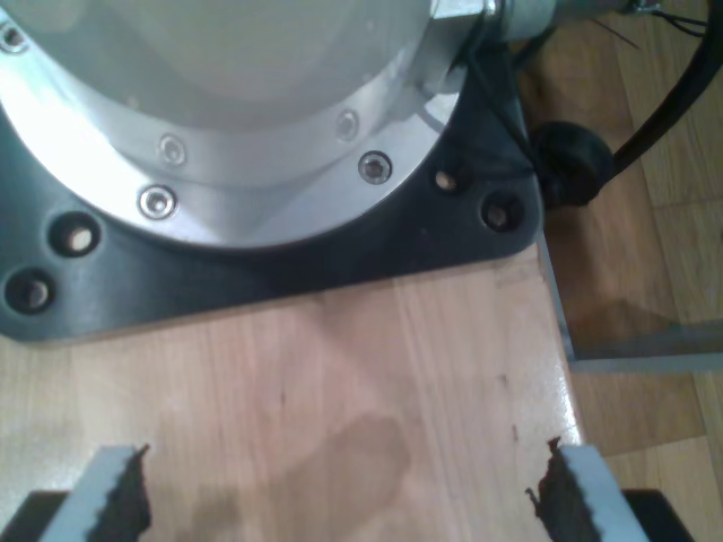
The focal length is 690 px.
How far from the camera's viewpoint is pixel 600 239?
1050 millimetres

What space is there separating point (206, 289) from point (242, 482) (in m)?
0.052

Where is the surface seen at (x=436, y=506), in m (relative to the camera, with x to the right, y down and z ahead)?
(0.020, 0.061, 0.183)

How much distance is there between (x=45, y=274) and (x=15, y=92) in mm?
45

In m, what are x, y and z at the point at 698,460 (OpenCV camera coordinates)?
(0.465, 0.255, 0.962)

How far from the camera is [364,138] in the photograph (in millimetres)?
129

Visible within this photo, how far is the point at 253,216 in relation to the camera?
152 mm

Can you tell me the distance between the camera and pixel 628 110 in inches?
43.21

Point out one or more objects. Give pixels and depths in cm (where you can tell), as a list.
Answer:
- round black fitting (571, 164): 19.4 cm
- black plate (340, 254): 16.6 cm
- thick black cable (667, 102)

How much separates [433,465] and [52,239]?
11.5cm

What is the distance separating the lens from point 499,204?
191 millimetres

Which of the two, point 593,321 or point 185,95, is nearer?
point 185,95

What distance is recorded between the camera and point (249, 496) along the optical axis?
0.178 metres

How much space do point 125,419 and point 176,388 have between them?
0.014 m

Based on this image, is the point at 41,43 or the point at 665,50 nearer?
the point at 41,43

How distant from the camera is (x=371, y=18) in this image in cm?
8.3

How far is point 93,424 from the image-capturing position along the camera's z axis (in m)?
0.176

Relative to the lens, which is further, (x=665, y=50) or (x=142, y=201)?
(x=665, y=50)
